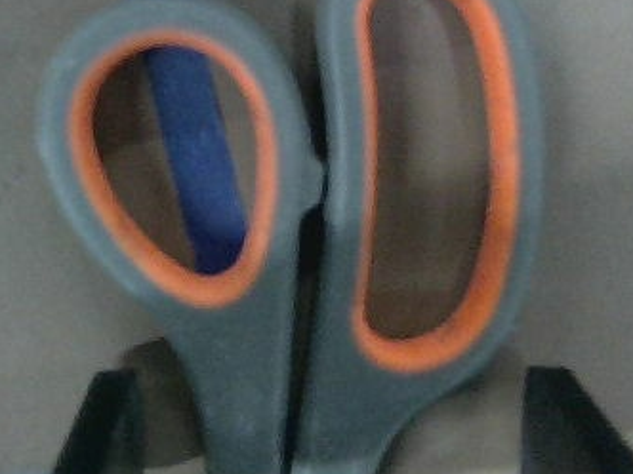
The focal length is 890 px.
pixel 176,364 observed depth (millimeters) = 152
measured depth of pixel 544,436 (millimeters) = 145
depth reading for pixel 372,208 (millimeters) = 143
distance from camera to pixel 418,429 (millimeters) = 158
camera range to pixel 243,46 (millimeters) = 132
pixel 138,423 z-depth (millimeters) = 149
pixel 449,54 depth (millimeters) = 144
